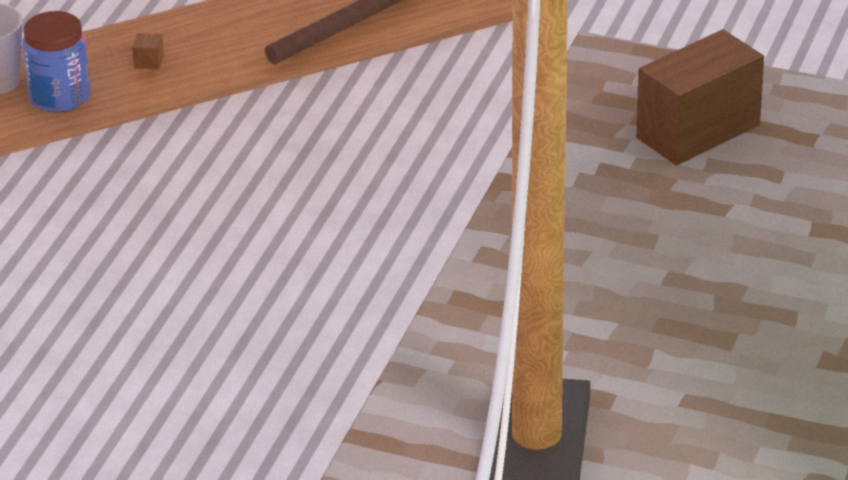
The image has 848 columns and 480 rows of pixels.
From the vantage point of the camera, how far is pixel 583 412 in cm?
176.8

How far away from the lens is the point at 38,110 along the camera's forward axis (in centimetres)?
363.0

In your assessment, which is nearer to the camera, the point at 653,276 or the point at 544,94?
the point at 544,94

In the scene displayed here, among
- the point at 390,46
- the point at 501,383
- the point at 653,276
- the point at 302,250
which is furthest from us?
the point at 390,46

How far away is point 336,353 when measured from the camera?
3287 millimetres

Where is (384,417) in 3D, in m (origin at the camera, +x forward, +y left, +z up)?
(1.789, 0.023, -0.103)

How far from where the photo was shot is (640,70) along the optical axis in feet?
6.46

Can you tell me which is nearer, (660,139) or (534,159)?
(534,159)

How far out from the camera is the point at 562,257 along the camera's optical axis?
1.67 metres

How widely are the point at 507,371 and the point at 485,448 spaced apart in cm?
10.9

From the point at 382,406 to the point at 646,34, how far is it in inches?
79.28

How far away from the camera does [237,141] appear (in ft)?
11.80

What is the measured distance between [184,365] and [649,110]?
54.06 inches

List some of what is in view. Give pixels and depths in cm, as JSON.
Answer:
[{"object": "block", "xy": [699, 96], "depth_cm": 195.9}]

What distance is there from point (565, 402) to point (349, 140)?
6.035 feet

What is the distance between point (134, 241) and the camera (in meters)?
3.45

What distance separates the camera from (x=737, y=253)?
1.91 m

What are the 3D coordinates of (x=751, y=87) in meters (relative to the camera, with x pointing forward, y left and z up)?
(1.988, -0.211, 0.098)
